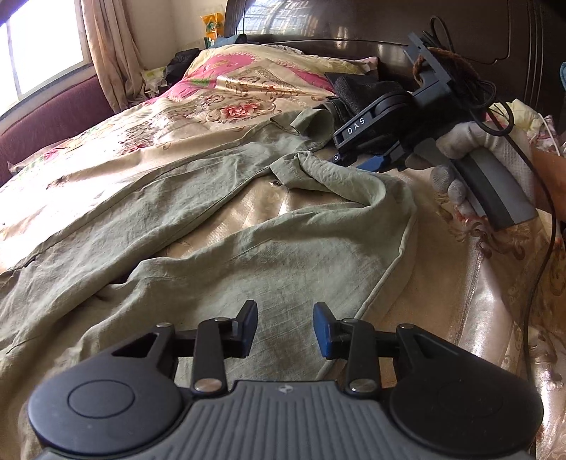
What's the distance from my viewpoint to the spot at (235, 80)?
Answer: Looks like 684 mm.
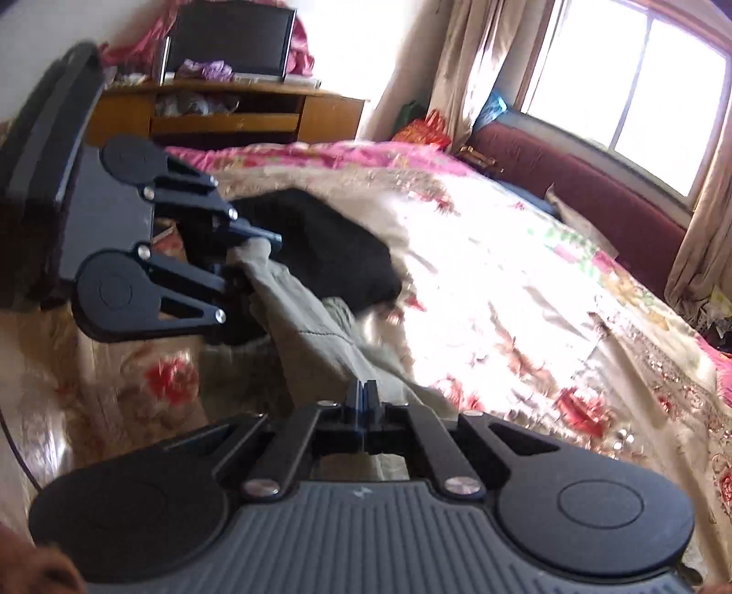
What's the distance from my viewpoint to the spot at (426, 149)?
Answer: Looks like 1227 mm.
